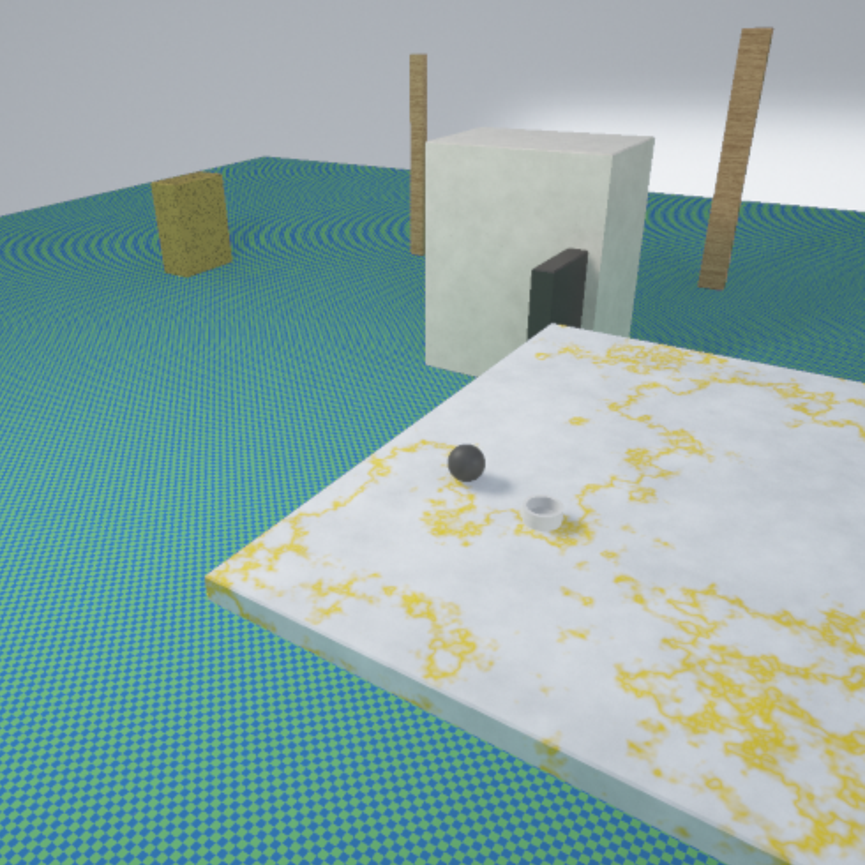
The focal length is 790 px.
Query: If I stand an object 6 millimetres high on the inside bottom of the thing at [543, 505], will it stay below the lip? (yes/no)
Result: Yes.
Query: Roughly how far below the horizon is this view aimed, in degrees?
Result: 28°.
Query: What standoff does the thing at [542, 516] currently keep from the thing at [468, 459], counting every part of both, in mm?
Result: 62 millimetres.
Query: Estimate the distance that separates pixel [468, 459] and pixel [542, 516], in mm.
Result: 102 millimetres.
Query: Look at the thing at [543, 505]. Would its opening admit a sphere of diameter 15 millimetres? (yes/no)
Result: Yes.
